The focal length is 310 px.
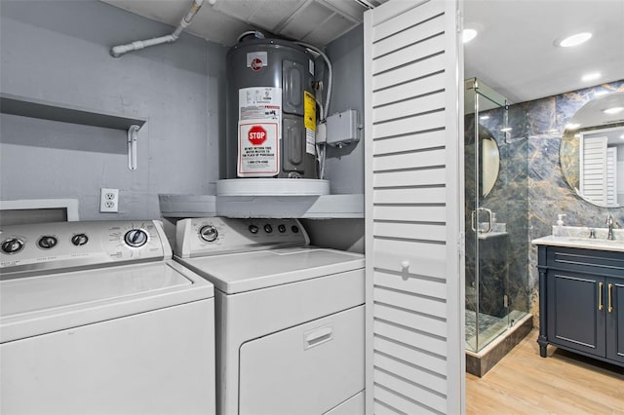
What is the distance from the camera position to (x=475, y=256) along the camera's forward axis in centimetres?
231

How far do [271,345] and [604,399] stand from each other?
227 cm

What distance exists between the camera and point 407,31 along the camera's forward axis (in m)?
1.27

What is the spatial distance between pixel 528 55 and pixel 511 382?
223 centimetres

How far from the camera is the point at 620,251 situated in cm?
214

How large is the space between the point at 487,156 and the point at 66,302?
2.72 meters

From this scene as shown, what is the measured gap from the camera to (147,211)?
160 centimetres

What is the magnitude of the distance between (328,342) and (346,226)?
656mm

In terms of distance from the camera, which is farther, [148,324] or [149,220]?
[149,220]

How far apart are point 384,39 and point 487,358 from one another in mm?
2268

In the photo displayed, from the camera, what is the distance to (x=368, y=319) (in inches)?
55.2

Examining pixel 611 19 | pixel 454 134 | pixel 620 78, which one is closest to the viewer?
pixel 454 134

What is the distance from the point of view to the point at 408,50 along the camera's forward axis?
50.0 inches

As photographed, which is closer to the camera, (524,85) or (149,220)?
(149,220)

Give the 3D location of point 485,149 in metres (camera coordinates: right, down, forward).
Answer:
(1.36, -0.46, 2.44)

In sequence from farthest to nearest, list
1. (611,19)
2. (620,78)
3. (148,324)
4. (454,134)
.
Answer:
1. (620,78)
2. (611,19)
3. (454,134)
4. (148,324)

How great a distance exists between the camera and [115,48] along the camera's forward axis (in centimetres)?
148

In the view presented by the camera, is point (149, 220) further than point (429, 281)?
Yes

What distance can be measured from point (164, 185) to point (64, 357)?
41.0 inches

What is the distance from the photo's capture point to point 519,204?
3.00m

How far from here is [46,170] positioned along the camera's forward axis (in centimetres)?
136

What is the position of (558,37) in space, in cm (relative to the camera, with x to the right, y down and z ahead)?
(148, -102, 186)

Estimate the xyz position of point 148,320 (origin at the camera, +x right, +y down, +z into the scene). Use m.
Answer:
(-0.45, 0.31, 0.86)
